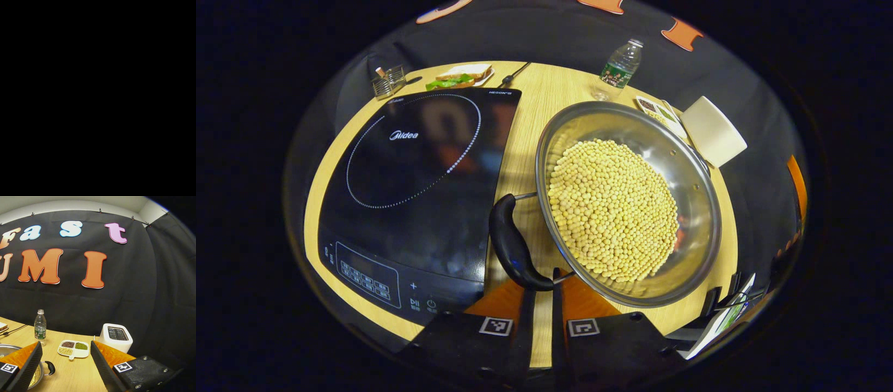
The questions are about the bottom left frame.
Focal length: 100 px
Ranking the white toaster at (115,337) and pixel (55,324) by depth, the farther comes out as pixel (55,324).
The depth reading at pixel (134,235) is seventy-four centimetres.
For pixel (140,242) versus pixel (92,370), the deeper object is pixel (140,242).
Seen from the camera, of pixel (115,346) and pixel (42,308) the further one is pixel (42,308).
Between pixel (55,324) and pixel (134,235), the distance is one hundred twelve centimetres.
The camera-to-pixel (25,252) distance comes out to sixty-one centimetres.
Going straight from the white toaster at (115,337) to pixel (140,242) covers eighty-seven centimetres.
